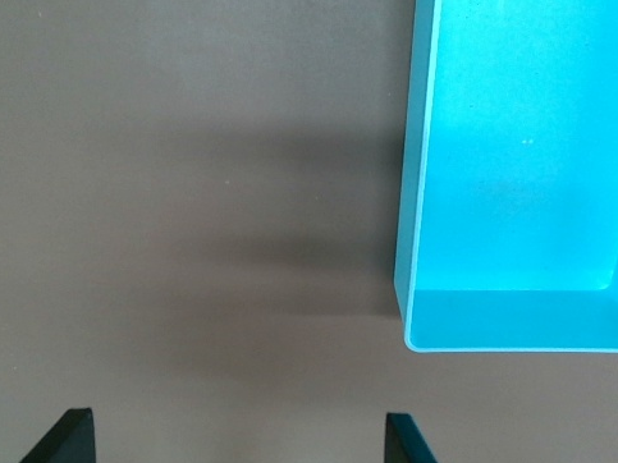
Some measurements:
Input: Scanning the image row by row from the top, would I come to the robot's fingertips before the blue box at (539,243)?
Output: No.
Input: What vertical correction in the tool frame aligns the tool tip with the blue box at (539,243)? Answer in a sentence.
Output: Nudge it 23 mm up.
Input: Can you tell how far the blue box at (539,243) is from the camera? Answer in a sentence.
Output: I'd say 492 mm.
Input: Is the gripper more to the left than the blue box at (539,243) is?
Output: yes
